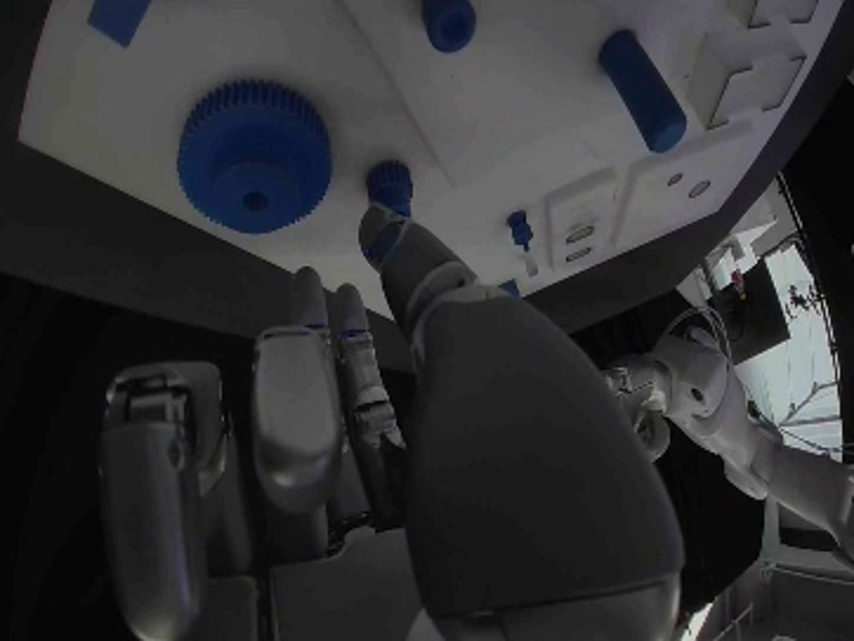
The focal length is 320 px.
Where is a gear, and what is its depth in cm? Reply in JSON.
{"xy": [255, 154], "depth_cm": 9.2}
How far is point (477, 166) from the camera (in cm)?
13.7
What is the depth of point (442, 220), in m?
0.20
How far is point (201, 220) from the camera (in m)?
0.13
